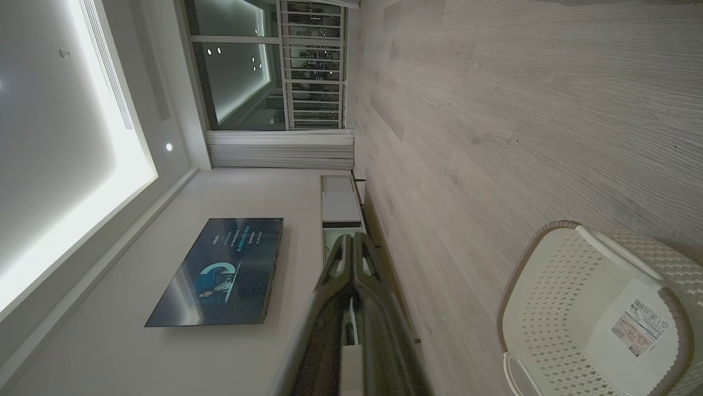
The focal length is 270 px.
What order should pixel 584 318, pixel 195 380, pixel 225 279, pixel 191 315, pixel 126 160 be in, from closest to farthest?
pixel 584 318, pixel 195 380, pixel 191 315, pixel 225 279, pixel 126 160

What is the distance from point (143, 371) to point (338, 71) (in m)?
3.92

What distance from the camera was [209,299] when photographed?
1.77 meters

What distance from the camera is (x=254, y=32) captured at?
3.96 m

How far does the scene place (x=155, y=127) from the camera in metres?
3.30

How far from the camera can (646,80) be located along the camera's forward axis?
1.301ft

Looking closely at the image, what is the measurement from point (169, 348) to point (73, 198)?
1868 mm

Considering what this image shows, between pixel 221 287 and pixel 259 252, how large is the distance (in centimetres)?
40.0

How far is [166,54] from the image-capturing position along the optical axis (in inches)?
138.73

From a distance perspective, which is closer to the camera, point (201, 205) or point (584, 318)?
point (584, 318)

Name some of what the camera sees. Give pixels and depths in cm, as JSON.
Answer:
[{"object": "wall television", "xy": [219, 269], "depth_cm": 201.1}, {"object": "basket", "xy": [598, 314], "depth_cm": 47.3}, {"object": "low white cabinet", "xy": [340, 203], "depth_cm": 246.5}]

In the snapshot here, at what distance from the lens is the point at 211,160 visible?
3919mm

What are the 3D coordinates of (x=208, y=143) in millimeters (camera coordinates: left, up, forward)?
(2006, 766, 3837)

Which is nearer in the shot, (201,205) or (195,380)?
(195,380)

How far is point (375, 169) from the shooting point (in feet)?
8.35

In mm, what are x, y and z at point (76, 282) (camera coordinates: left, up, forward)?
(2077, -635, 1994)

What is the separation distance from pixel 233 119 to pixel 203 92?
553mm

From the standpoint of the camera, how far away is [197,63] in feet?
13.35
